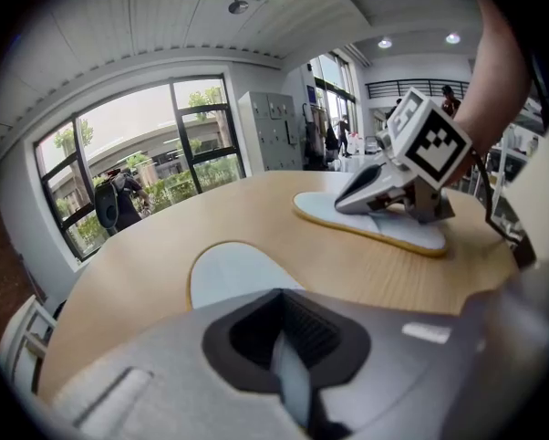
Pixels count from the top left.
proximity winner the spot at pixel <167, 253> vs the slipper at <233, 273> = slipper at <233, 273>
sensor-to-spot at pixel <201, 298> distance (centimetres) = 11.6
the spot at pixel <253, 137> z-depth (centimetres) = 191.0
